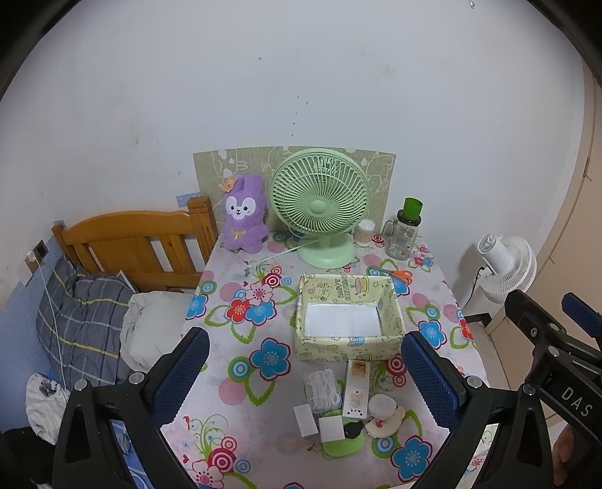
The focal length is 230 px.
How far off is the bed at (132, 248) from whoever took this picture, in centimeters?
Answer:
74.8 centimeters.
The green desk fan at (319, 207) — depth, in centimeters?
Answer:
46.4 centimeters.
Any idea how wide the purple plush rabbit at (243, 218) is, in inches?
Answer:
4.8 inches.
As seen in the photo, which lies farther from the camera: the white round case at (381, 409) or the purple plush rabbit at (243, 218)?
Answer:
The purple plush rabbit.
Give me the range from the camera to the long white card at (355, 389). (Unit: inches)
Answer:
14.5 inches.
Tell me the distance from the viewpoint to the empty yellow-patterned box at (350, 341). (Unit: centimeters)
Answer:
36.6 centimeters.
